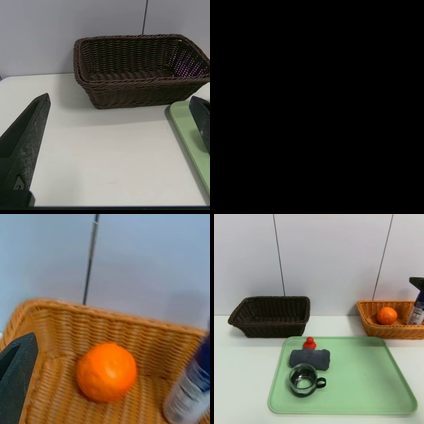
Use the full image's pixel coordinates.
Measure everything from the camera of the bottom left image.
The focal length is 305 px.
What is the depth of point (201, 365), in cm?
30.5
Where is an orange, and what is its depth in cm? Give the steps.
Position in the image: (107, 372)
Edge pixels: (84, 395), (128, 351)
Size in the image = √((128 - 84)² + (395 - 351)²) = 62 px
Real size ≈ 7.7 cm
Depth = focal length · real size / size in the image = 305 · 7.7 / 62 = 37.9 cm
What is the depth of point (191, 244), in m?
0.334
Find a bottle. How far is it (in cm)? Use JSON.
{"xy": [208, 376], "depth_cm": 30.8}
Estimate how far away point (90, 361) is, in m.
0.364
